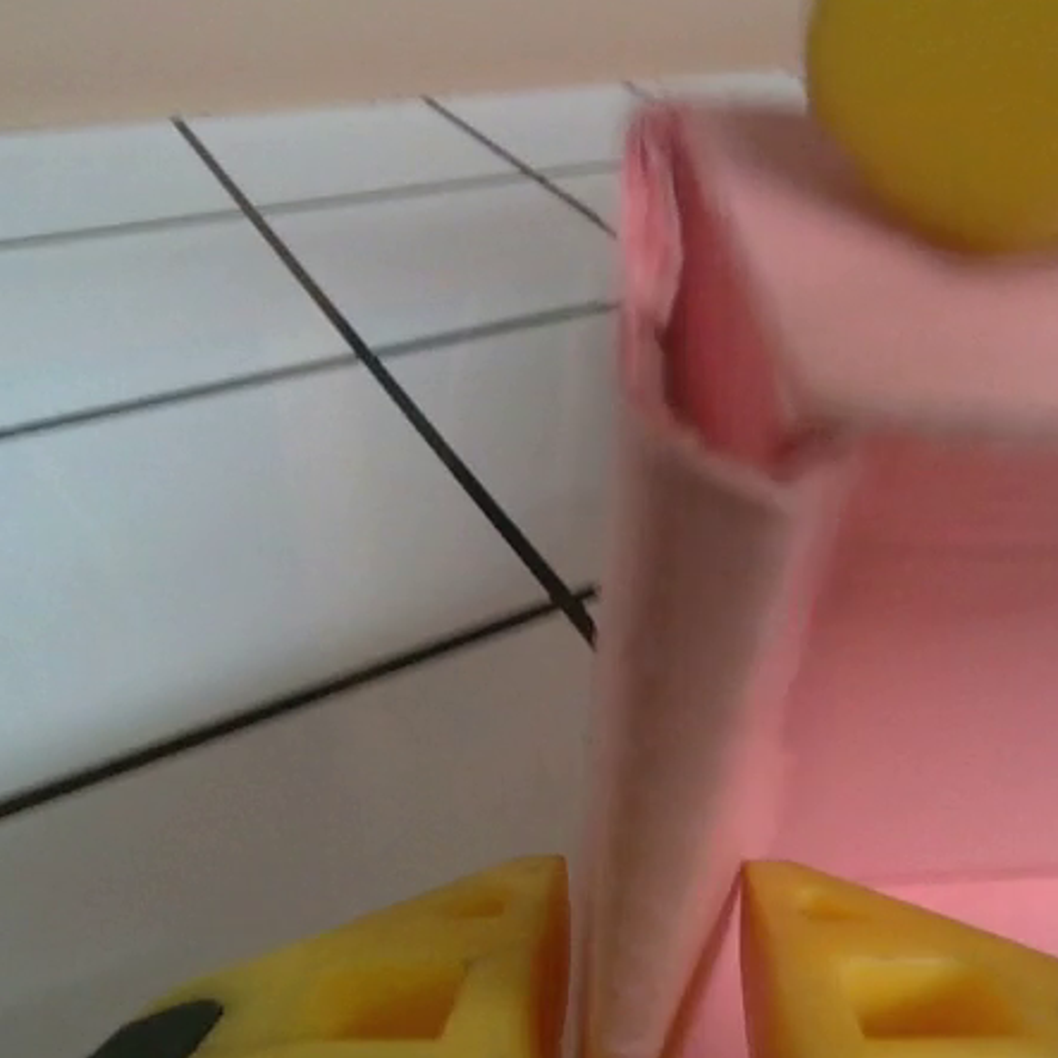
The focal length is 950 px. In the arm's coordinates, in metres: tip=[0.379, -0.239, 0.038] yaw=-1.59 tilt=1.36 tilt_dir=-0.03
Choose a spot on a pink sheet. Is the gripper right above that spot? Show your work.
Pink sheet: at (870, 419)
Where the gripper would land: (654, 905)
Error right in the picture ≈ 0.004 m
Error up in the picture ≈ -0.014 m, ignoring height (the point only appears above the landing spot because of the viewpoint)
Picture right, in the arm's axes = (cos(yaw), sin(yaw)) = (cos(-1.59), sin(-1.59)) = (-0.019, -1.000)
Picture up, in the arm's axes = (-sin(yaw), cos(yaw)) = (1.000, -0.019)
Move = error right × picture right + error up × picture up = 0.004 × (-0.019, -1.000) + (-0.014) × (1.000, -0.019) = (-0.014, -0.004) m
Target = tip + move = (0.379, -0.239) + (-0.014, -0.004) = (0.365, -0.243) m
Distance to move = √((-0.014)² + (-0.004)²) = 0.015 m
Lined up (within 0.02 m)? 0.015 < 0.02, so yes
